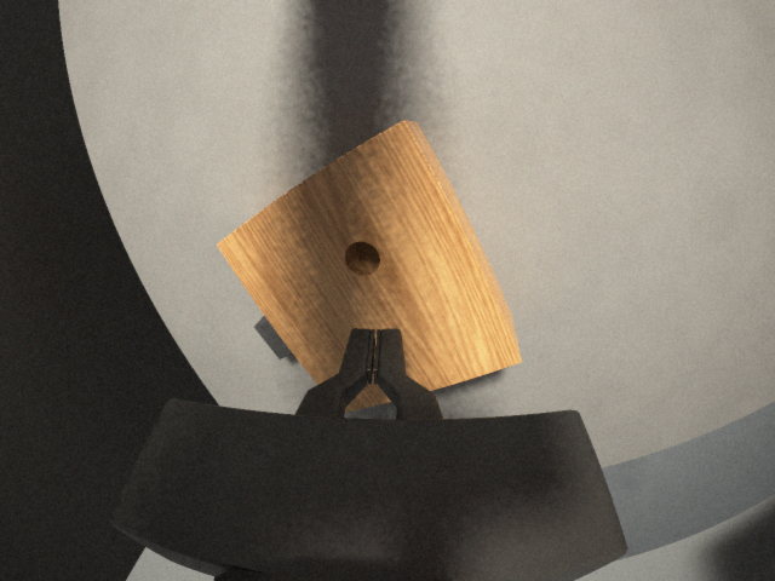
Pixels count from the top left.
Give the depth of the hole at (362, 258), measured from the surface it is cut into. 2.2 cm
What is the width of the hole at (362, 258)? 1.8 cm
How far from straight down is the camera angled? 30°
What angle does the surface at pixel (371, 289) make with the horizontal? 0°
